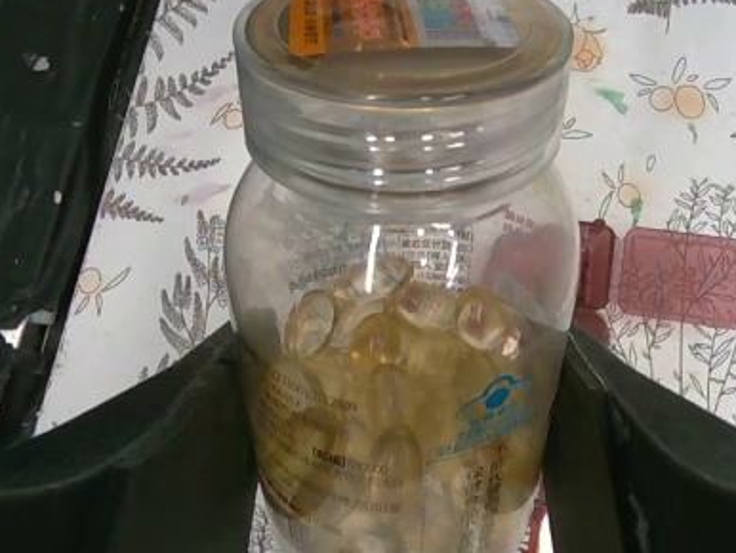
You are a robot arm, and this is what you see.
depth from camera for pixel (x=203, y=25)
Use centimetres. 27.1 centimetres
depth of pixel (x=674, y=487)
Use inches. 2.7 inches
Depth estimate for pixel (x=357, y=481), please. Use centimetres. 10.7 centimetres
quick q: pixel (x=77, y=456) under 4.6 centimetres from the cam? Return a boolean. false
